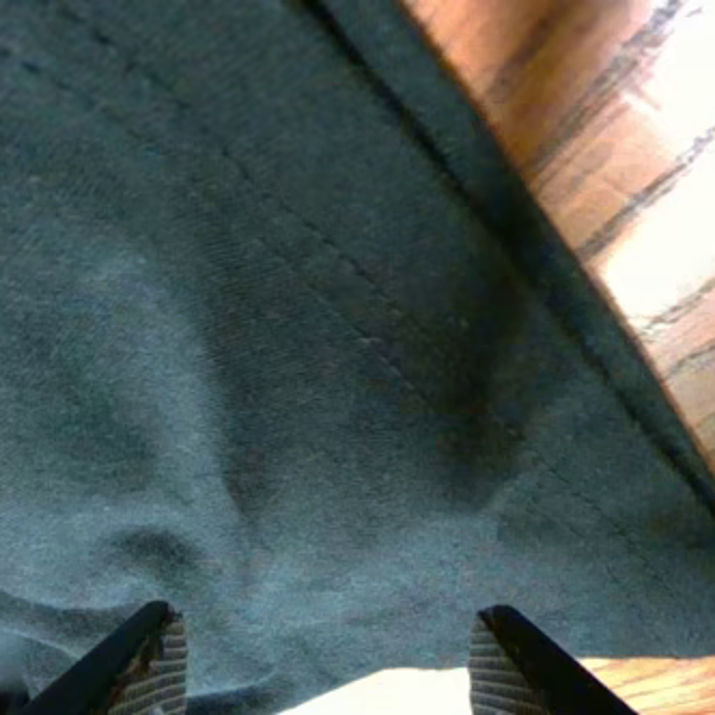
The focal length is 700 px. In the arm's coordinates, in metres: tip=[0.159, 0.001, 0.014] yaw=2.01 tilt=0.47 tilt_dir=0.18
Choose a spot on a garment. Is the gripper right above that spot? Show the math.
Garment: at (128, 330)
Spot straight below the gripper: (337, 543)
Gap right in the picture ≈ -0.026 m
Gap up in the picture ≈ 0.034 m
Picture right, in the arm's axes = (cos(yaw), sin(yaw)) = (cos(2.01), sin(2.01)) = (-0.425, 0.905)
Picture up, in the arm's axes = (-sin(yaw), cos(yaw)) = (-0.905, -0.425)
Move = gap right * picture right + gap up * picture up = -0.026 * (-0.425, 0.905) + 0.034 * (-0.905, -0.425) = (-0.020, -0.038) m
New position = tip + move = (0.159, 0.001) + (-0.020, -0.038) = (0.139, -0.037) m
Distance to move = sqrt((-0.020)^2 + (-0.038)^2) = 0.043 m
Lined up (within 0.02 m)? 0.043 >= 0.02, so no
